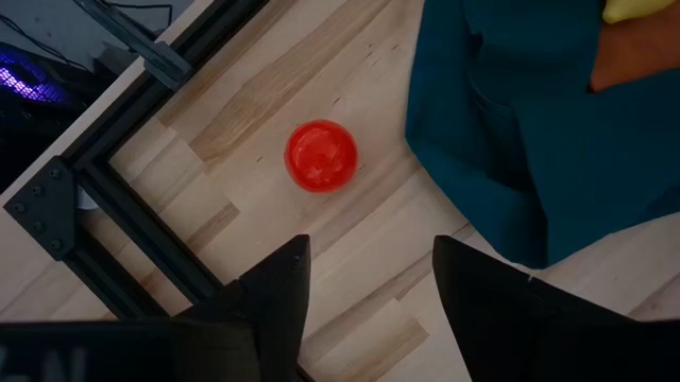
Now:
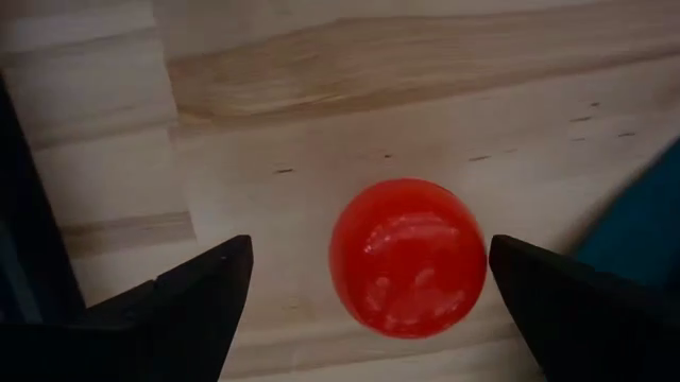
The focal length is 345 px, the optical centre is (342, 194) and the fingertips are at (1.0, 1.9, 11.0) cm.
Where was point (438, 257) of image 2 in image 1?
[325, 144]
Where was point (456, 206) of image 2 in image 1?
[326, 122]
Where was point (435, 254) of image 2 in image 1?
[322, 143]
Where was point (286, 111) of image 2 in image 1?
[245, 134]
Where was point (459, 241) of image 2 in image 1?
[331, 135]
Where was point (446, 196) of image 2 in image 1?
[320, 120]
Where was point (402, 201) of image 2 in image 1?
[300, 131]
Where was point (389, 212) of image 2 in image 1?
[297, 138]
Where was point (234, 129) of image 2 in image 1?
[229, 155]
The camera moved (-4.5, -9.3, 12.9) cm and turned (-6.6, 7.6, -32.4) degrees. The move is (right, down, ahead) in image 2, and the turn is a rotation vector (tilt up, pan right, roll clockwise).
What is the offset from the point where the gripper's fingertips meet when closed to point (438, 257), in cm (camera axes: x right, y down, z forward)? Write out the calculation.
In image 1: (325, 144)
Lens distortion: small
Corrected for the turn = (325, 144) rotated by (6.6, -7.6, 32.4) degrees = (322, 90)
Shift in y = 90 - 257 = -167 px
Pixels from centre = 90 - 194 = -104 px
Depth = (focal length × move down - pixels from centre × move ahead) / shift = (345 × (-9.3) - (-104) × 12.9) / (-167) = (-3208.5 - (-1341.6)) / (-167) = -1866.9 / (-167) = 11.2 cm
Right of the camera = (x - centre x) × depth / focal length = (438 - 342) × 11.2 / 345 = 3.1 cm
Down from the camera = (y - centre y) × depth / focal length = (257 - 194) × 11.2 / 345 = 2.0 cm
From the fingertips = (right, down, depth) - fingertips = (3.1, 2.0, 11.2) - (1.0, 1.9, 11.0) = (2.1, 0.1, 0.2) cm
If I closed now, would that point be between the fingertips? maybe
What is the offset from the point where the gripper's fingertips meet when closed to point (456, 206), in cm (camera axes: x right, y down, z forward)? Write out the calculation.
In image 1: (326, 122)
Lens distortion: small
Corrected for the turn = (326, 122) rotated by (6.6, -7.6, 32.4) degrees = (335, 71)
Shift in y = 71 - 206 = -135 px
Pixels from centre = 71 - 194 = -123 px
Depth = (focal length × move down - pixels from centre × move ahead) / shift = (345 × (-9.3) - (-123) × 12.9) / (-135) = (-3208.5 - (-1586.7)) / (-135) = -1621.8 / (-135) = 12.0 cm
Right of the camera = (x - centre x) × depth / focal length = (456 - 342) × 12.0 / 345 = 4.0 cm
Down from the camera = (y - centre y) × depth / focal length = (206 - 194) × 12.0 / 345 = 0.4 cm
From the fingertips = (right, down, depth) - fingertips = (4.0, 0.4, 12.0) - (1.0, 1.9, 11.0) = (3.0, -1.5, 1.0) cm
If I closed now, would that point be between the fingertips? no
